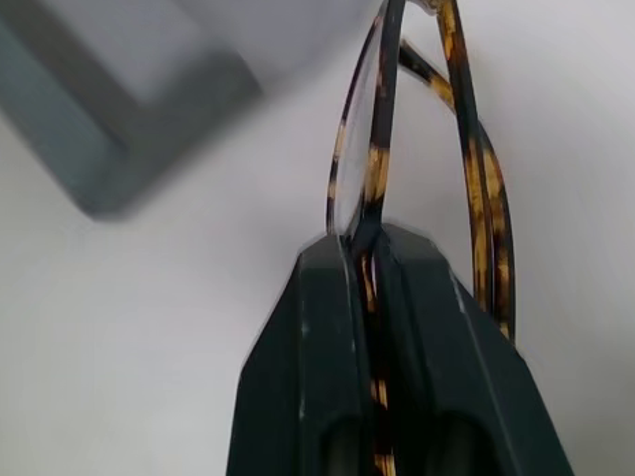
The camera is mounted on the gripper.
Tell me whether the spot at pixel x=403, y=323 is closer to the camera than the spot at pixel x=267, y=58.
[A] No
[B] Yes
B
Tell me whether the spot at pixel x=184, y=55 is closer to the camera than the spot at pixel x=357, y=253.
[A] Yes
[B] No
B
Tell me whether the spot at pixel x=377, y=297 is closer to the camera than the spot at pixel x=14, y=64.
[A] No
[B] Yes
B
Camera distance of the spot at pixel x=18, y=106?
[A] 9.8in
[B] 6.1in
B
